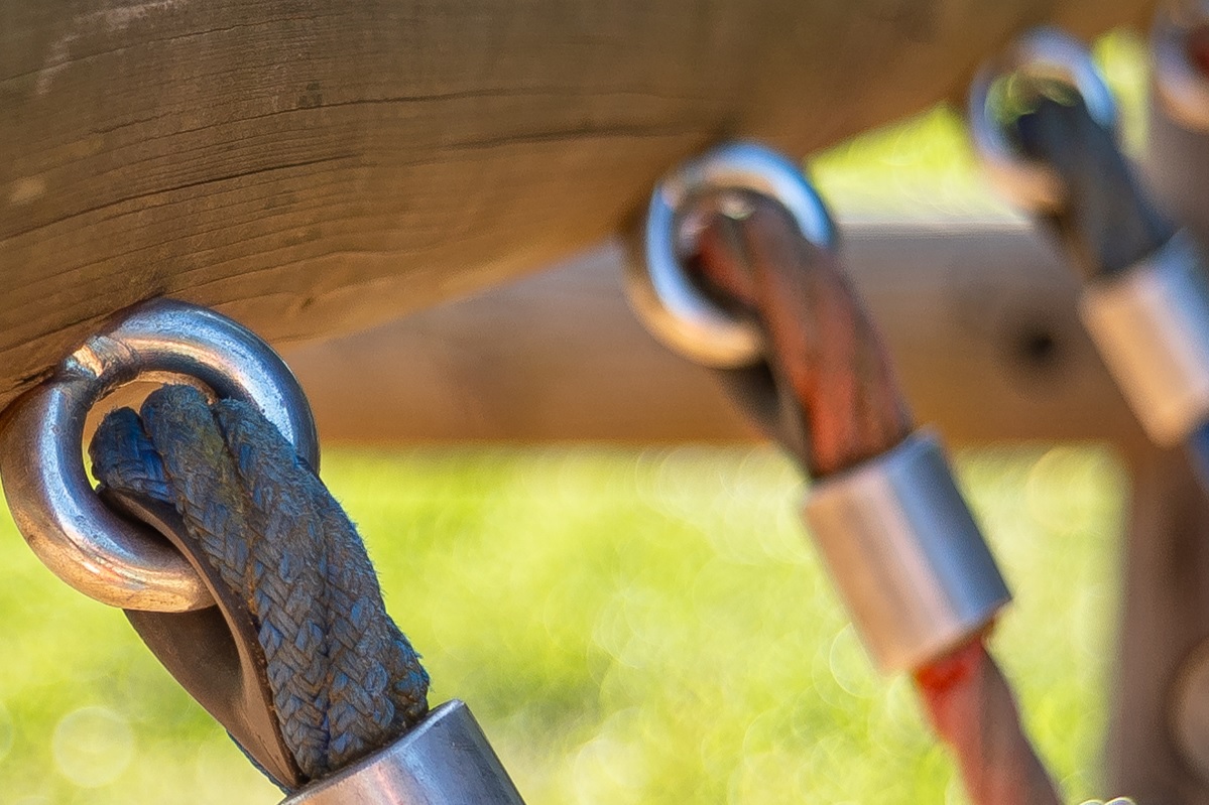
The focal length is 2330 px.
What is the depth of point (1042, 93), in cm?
65.4
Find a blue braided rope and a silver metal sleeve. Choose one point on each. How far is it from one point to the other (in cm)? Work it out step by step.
Blue braided rope: pixel (278, 567), depth ≈ 40.0 cm
Silver metal sleeve: pixel (907, 555), depth ≈ 53.6 cm
Difference across the image ≈ 12.6 cm
Depth difference = 53.6 - 40.0 = 13.6 cm
Straight-line distance = sqrt(difference across the image^2 + depth difference^2) = sqrt(12.6^2 + 13.6^2) = 18.5 cm
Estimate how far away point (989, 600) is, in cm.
53.6
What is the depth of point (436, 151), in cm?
45.2
